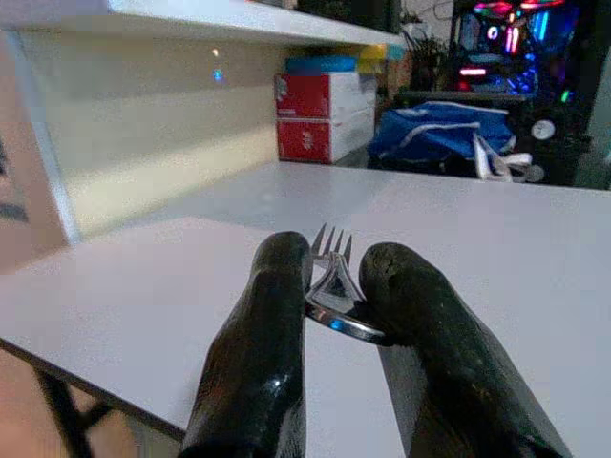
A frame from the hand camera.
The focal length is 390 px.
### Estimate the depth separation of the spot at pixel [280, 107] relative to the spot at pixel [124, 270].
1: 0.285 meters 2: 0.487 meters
2

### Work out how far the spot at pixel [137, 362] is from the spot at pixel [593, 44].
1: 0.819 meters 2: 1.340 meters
2

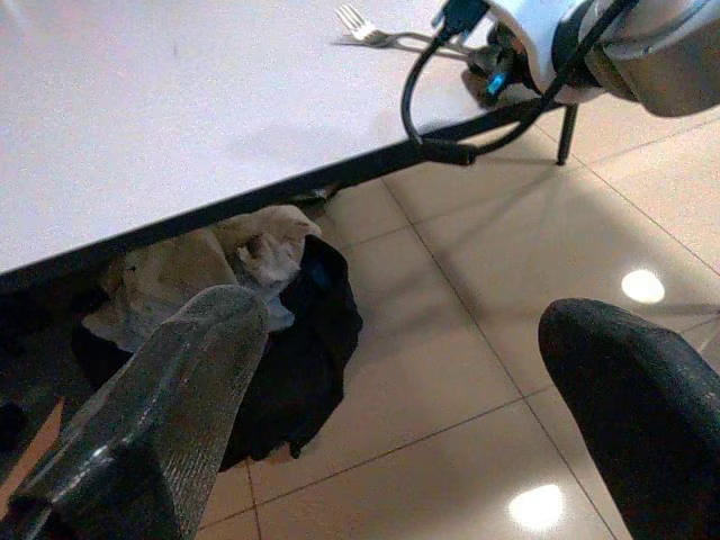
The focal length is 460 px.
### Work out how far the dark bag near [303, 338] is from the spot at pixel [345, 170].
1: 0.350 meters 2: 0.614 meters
2

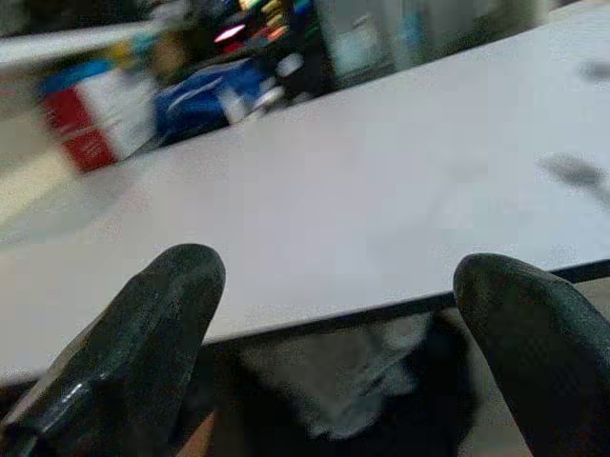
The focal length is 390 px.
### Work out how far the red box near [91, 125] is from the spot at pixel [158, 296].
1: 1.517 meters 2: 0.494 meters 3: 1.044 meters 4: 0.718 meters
3

